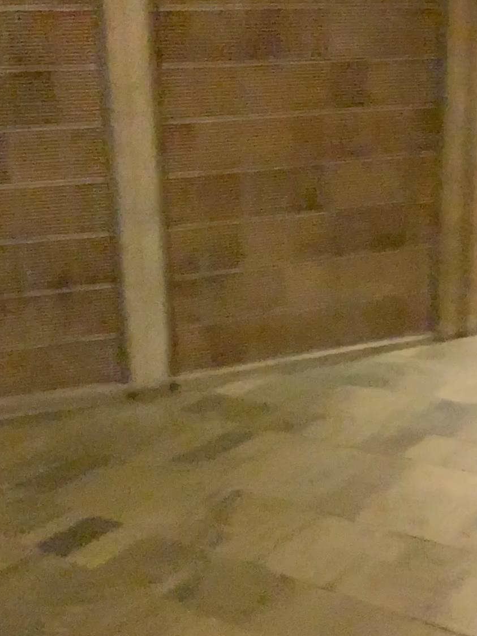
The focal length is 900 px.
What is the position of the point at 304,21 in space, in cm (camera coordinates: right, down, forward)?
(34, -152, 472)

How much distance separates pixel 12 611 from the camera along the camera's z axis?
101 inches

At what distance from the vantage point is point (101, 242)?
4383 millimetres

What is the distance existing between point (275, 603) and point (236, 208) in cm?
256

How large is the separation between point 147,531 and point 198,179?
6.87 ft

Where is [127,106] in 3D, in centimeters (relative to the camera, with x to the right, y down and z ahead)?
(-53, -100, 431)

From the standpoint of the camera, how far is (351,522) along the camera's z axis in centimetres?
309

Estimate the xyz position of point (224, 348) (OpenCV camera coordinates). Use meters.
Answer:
(-0.08, 0.16, 4.86)

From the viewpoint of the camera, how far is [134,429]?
405cm

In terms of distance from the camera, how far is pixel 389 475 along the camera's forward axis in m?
3.46

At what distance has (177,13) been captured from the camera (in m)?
4.38

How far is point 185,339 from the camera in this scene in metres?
4.74

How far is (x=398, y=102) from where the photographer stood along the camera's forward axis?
5097 millimetres

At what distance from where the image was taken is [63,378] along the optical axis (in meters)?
4.46
